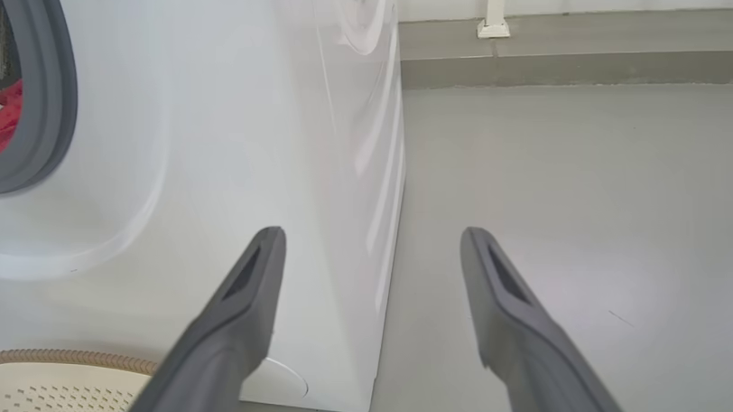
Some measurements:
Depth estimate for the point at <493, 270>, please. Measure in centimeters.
Approximately 9 centimeters.

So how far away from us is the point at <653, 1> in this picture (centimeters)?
Approximately 110 centimeters.

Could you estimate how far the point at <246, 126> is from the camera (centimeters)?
Approximately 24 centimeters.

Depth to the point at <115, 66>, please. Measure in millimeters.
Approximately 247 millimeters.

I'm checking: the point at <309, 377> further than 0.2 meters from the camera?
Yes.

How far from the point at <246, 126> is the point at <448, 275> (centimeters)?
Approximately 45 centimeters.

